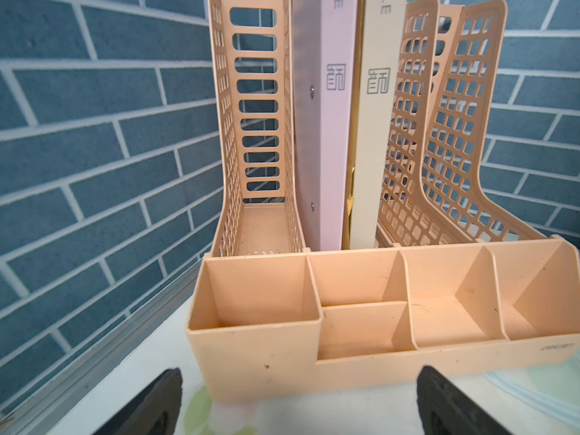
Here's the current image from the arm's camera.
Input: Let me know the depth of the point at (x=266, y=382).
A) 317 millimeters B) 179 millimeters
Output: B
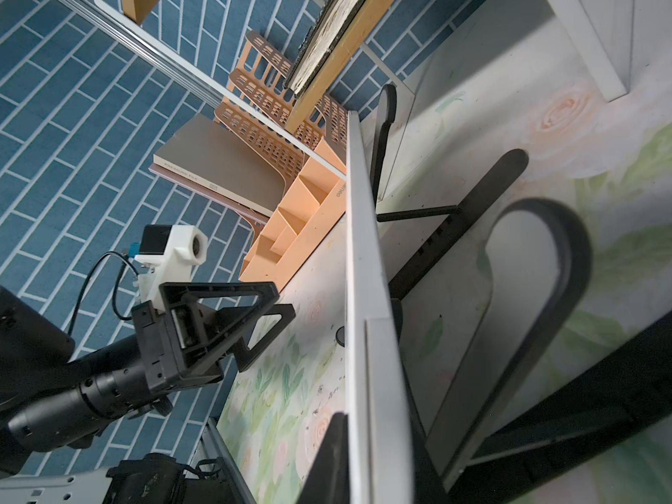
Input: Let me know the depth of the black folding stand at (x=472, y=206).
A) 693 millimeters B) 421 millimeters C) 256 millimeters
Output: C
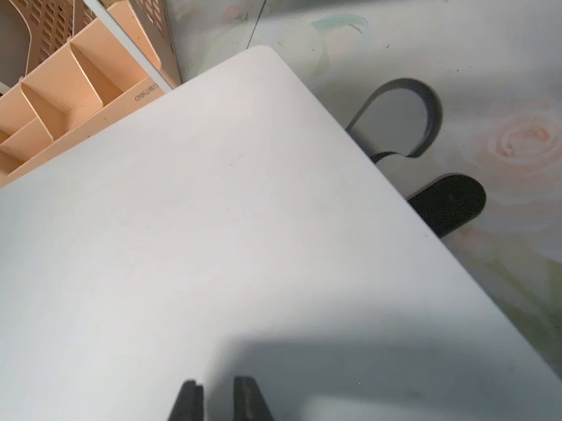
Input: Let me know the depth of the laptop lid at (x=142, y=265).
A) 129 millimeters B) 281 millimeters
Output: A
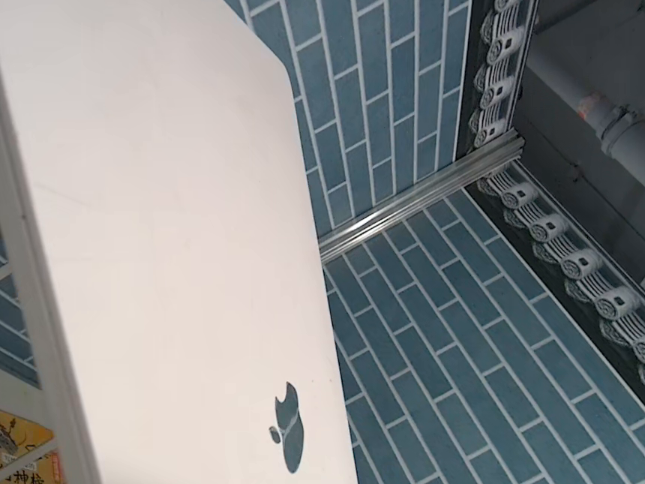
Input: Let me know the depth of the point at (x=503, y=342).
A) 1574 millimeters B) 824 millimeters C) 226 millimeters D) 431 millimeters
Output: B
